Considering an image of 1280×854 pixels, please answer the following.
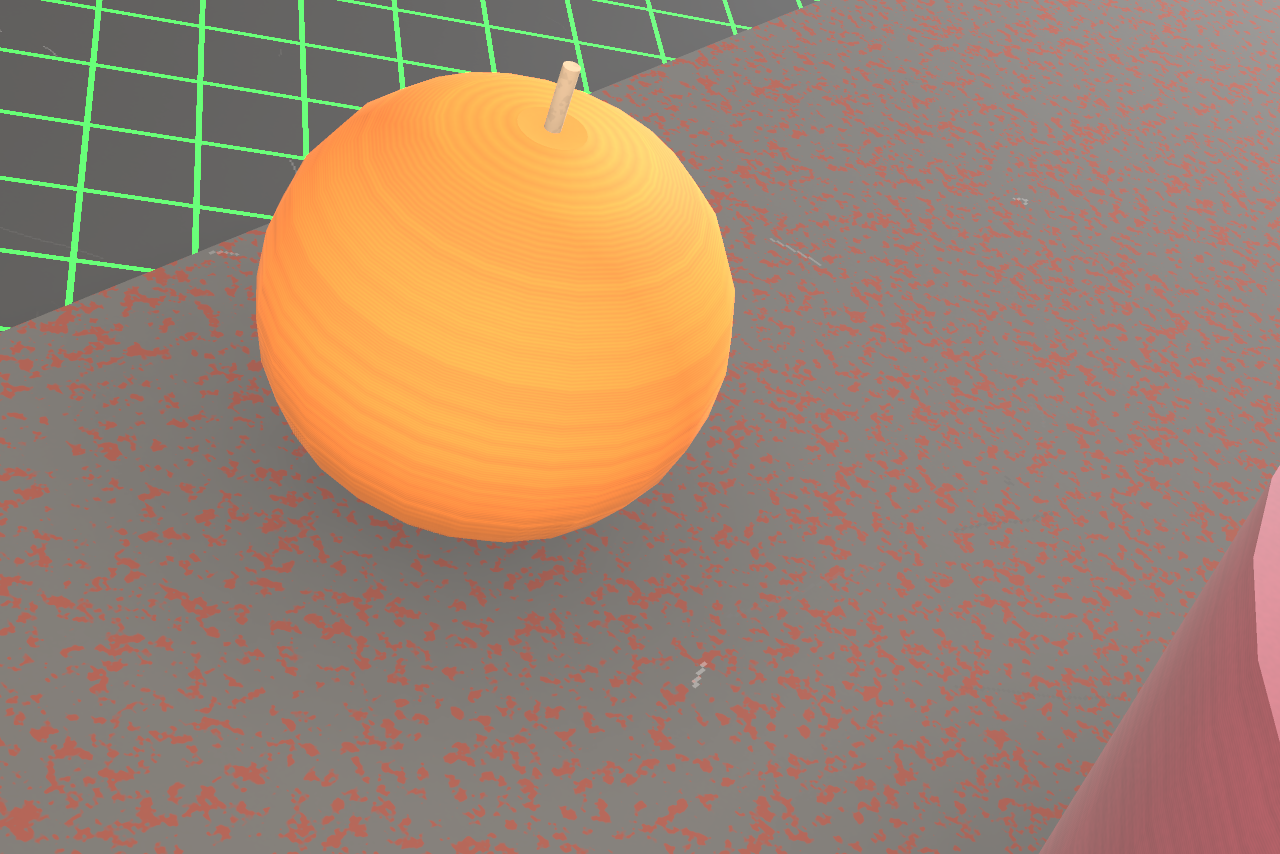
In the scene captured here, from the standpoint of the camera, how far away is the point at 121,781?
10.21 inches

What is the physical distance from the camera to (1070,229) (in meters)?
0.432

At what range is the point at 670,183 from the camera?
0.286m

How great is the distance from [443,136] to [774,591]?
0.304ft

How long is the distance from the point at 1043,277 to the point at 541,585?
0.155m

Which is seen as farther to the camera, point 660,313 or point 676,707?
point 676,707

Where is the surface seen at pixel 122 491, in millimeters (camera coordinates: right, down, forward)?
(-75, 9, 297)

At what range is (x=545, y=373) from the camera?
269 mm

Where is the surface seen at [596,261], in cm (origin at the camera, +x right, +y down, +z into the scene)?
(-0.6, -2.2, 27.1)

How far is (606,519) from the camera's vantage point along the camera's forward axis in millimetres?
322

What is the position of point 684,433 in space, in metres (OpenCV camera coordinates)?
(0.006, 0.001, 0.291)

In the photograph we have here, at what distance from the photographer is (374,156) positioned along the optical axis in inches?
10.88

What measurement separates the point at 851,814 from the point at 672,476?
0.069 metres

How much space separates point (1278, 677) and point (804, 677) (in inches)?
4.94

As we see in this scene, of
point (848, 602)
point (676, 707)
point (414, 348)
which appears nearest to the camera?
point (414, 348)

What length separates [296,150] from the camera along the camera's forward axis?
14.76 inches

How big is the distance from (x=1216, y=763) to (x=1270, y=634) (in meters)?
0.013

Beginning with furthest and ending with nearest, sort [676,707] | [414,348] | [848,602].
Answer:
[848,602] → [676,707] → [414,348]

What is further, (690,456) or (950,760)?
(690,456)

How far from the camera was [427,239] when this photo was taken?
0.880ft

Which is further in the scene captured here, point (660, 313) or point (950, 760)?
point (950, 760)

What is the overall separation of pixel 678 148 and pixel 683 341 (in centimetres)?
13.8

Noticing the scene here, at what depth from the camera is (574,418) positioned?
273mm
